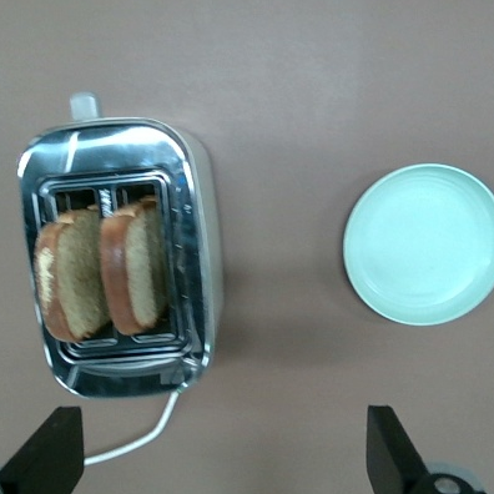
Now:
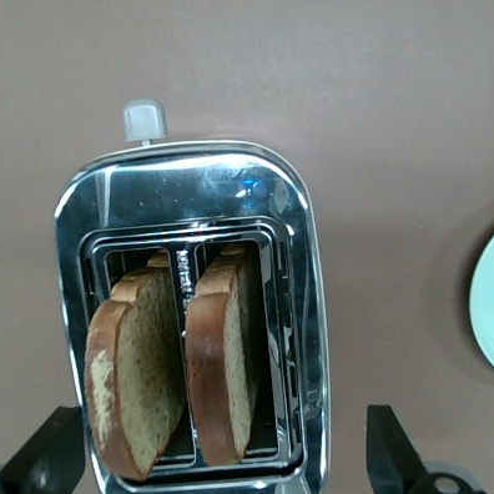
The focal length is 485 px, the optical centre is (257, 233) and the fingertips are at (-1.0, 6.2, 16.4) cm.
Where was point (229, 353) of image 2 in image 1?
[132, 254]
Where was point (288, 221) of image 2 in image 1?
[175, 170]
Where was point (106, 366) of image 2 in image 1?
[49, 257]
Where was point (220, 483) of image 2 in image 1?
[133, 357]
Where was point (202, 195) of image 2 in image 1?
[117, 152]
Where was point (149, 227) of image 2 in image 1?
[82, 174]
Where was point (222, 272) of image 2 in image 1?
[132, 205]
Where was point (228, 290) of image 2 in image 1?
[134, 215]
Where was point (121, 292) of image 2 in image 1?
[63, 218]
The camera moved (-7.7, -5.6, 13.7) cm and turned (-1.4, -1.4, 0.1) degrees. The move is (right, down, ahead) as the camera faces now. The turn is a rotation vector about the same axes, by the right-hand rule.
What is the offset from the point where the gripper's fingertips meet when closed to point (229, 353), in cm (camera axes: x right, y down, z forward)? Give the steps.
In image 1: (132, 254)
Lens distortion: small
With the camera's turn undone = (132, 254) rotated by (1.4, 1.4, -0.1) degrees = (145, 242)
Shift in y = 242 − 353 = -111 px
Pixels from centre = 242 − 233 = 9 px
Depth = (focal length × move down − pixels from centre × move ahead) ÷ shift = (485 × (-5.6) − 9 × 13.7) ÷ (-111) = (-2716 − 123.3) ÷ (-111) = -2839.3 ÷ (-111) = 25.6 cm
Right of the camera = (x − centre x) × depth ÷ focal length = (229 − 257) × 25.6 ÷ 485 = -1.5 cm
Down from the camera = (y − centre y) × depth ÷ focal length = (353 − 233) × 25.6 ÷ 485 = 6.3 cm
From the fingertips = (right, down, depth) − fingertips = (-1.5, 6.3, 25.6) − (-1.0, 6.2, 16.4) = (-0.5, 0.1, 9.2) cm
Between the fingers? no
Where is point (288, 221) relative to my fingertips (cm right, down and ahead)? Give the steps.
In image 1: (175, 170)
Lens distortion: small
With the camera's turn undone = (175, 170) rotated by (1.4, 1.4, -0.1) degrees = (187, 158)
Shift in x = 187 − 288 = -101 px
Pixels from centre = 187 − 257 = -70 px
Depth = (focal length × move right − pixels from centre × move ahead) ÷ shift = (485 × (-7.7) − (-70) × 13.7) ÷ (-101) = (-3734.5 − (-959)) ÷ (-101) = -2775.5 ÷ (-101) = 27.5 cm
Right of the camera = (x − centre x) × depth ÷ focal length = (288 − 257) × 27.5 ÷ 485 = 1.8 cm
Down from the camera = (y − centre y) × depth ÷ focal length = (221 − 233) × 27.5 ÷ 485 = -0.7 cm
From the fingertips = (right, down, depth) − fingertips = (1.8, -0.7, 27.5) − (-1.0, 6.2, 16.4) = (2.8, -6.9, 11.1) cm
Between the fingers? no
